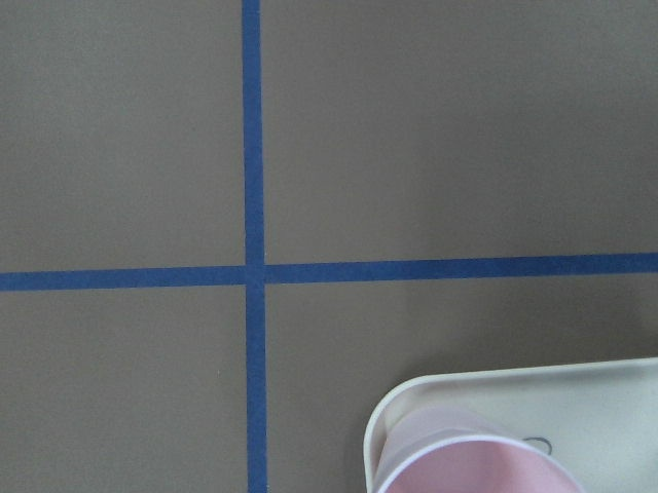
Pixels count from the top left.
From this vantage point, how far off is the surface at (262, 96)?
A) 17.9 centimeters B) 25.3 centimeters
B) 25.3 centimeters
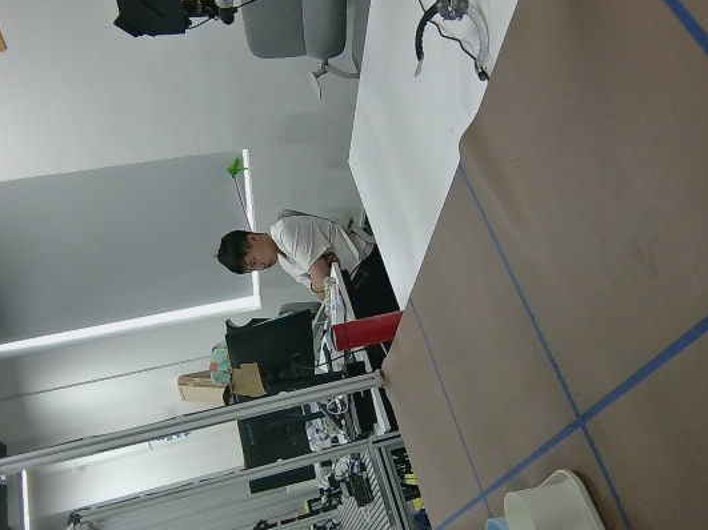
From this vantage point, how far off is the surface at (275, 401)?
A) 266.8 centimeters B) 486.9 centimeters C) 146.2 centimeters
C) 146.2 centimeters
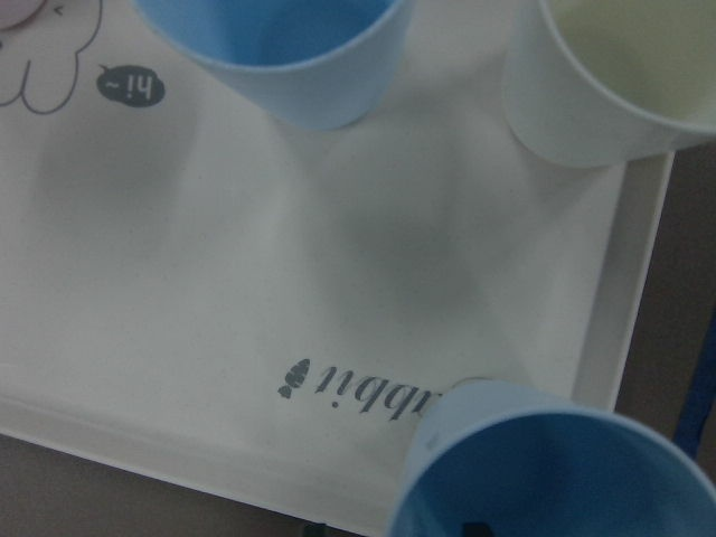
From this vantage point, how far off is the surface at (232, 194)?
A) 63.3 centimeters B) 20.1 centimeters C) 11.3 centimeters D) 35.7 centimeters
B) 20.1 centimeters
